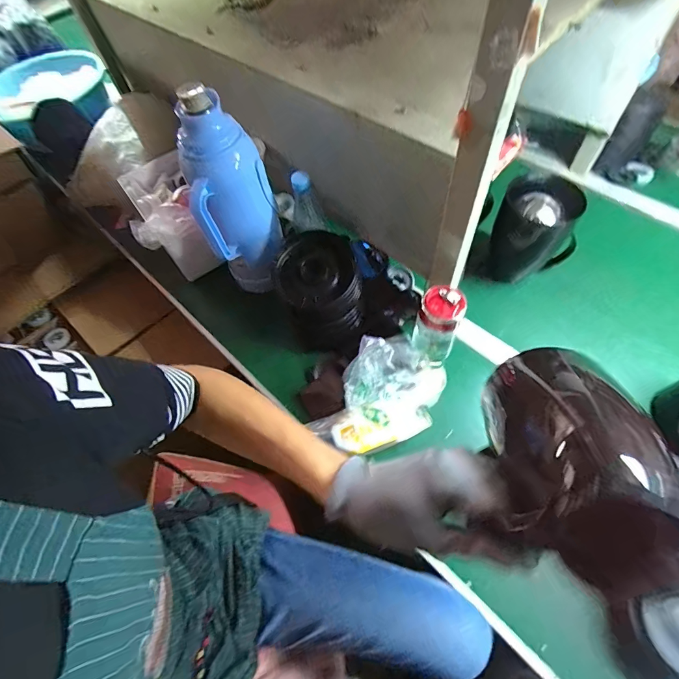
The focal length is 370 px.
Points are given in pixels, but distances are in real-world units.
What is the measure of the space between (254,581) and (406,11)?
1.069 meters

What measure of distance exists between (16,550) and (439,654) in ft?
1.530

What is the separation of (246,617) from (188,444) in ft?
1.006

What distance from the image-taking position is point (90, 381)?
27.5 centimetres

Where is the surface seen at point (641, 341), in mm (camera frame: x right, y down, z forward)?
(568, 4, 697)

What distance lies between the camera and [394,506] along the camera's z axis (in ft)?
0.937

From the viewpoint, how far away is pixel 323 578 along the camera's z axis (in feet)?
1.611

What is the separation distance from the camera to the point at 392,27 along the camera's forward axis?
674 millimetres

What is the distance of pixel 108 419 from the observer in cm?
27.3

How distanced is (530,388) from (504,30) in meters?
0.336

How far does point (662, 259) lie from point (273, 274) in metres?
0.827

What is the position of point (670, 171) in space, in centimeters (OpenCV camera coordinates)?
(78.4, -39.9, 88.0)

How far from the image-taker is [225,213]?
1.993 ft

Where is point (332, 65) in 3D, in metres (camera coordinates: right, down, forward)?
(-0.012, -0.497, 0.673)

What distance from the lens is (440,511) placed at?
27.5 cm

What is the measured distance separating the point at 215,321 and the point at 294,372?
0.248m

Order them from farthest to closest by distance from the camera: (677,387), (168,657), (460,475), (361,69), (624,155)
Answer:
(624,155) → (361,69) → (677,387) → (168,657) → (460,475)

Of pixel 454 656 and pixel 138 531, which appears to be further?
pixel 454 656

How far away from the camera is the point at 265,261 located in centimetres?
72.5

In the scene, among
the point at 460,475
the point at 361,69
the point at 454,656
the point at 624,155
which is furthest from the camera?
the point at 624,155

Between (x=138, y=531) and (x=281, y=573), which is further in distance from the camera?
(x=281, y=573)

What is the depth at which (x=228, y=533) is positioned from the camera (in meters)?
0.509

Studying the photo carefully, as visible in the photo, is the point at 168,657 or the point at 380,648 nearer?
the point at 168,657
